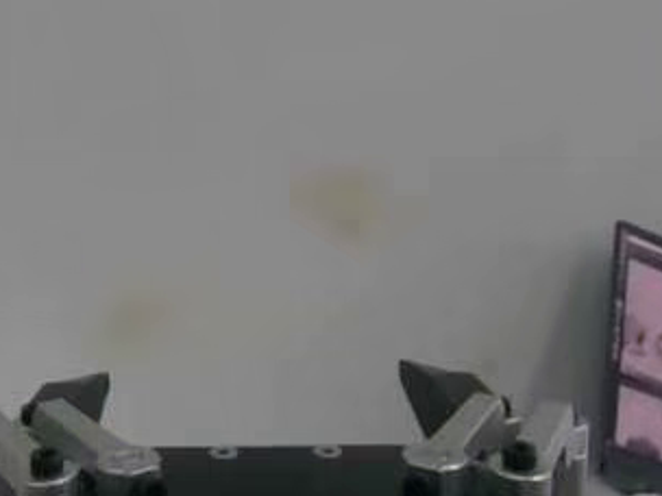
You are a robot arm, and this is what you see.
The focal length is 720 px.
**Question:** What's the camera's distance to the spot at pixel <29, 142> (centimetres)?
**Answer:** 63.0 cm

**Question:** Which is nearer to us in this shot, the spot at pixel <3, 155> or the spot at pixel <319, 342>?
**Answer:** the spot at pixel <3, 155>

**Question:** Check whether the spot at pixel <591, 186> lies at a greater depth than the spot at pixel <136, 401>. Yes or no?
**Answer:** yes

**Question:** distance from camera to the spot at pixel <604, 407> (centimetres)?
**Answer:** 71.9 cm

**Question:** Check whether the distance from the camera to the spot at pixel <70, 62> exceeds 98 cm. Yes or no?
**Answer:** no

